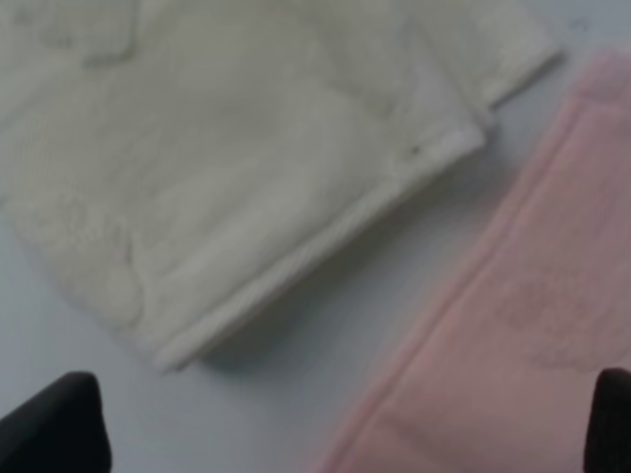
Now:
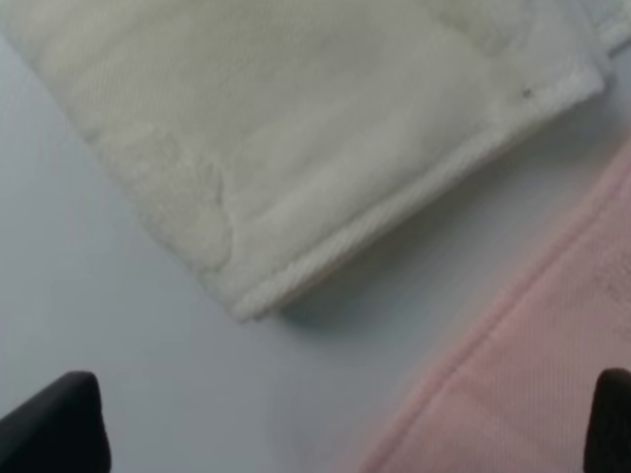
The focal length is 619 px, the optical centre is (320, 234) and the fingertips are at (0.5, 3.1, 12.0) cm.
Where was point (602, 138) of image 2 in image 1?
[491, 183]
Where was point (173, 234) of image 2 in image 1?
[85, 294]
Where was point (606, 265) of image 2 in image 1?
[506, 299]
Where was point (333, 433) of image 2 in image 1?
out of view
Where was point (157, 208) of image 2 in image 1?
[67, 270]
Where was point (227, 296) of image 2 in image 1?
[144, 349]
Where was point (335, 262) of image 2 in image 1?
[249, 312]
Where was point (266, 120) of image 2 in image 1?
[172, 183]
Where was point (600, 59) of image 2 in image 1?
[482, 114]
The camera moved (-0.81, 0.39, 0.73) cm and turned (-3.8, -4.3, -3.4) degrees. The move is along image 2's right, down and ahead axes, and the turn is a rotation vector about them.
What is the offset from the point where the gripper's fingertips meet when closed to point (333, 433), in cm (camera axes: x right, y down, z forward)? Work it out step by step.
Same point in image 1: out of view, so can't triangulate
Depth ≈ 17.3 cm
Right of the camera = (x − centre x) × depth ÷ focal length = (333 − 320) × 17.3 ÷ 619 = 0.4 cm
Down from the camera = (y − centre y) × depth ÷ focal length = (433 − 234) × 17.3 ÷ 619 = 5.6 cm
Offset = (right, down, depth) − fingertips = (0.4, 5.6, 17.3) − (0.5, 3.1, 12.0) = (-0.1, 2.5, 5.3) cm
Between the fingers? no
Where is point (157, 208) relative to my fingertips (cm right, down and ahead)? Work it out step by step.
Same point in image 1: (67, 270)
Lens distortion: too large to triangulate
Depth ≈ 15.9 cm
Right of the camera = (x − centre x) × depth ÷ focal length = (157 − 320) × 15.9 ÷ 619 = -4.2 cm
Down from the camera = (y − centre y) × depth ÷ focal length = (208 − 234) × 15.9 ÷ 619 = -0.7 cm
Offset = (right, down, depth) − fingertips = (-4.2, -0.7, 15.9) − (0.5, 3.1, 12.0) = (-4.7, -3.8, 3.9) cm
Between the fingers? no
